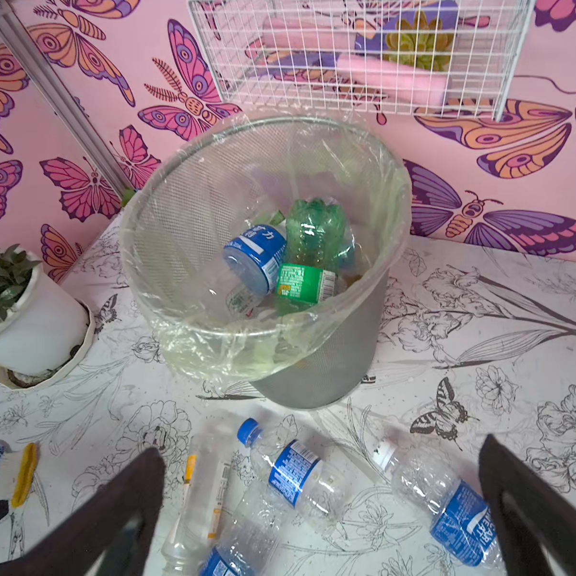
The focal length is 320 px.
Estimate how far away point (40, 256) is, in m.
0.683
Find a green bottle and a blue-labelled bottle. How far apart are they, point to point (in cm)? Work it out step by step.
Green bottle: at (313, 239), depth: about 31.3 cm
Blue-labelled bottle: at (254, 254), depth: about 32.1 cm
Gap in the image plane: about 5.9 cm
Depth gap = 32.1 - 31.3 = 0.8 cm
Total distance = sqrt(gap in the image plane^2 + depth gap^2) = sqrt(5.9^2 + 0.8^2) = 6.0 cm
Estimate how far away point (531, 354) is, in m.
0.472
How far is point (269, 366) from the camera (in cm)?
25.7
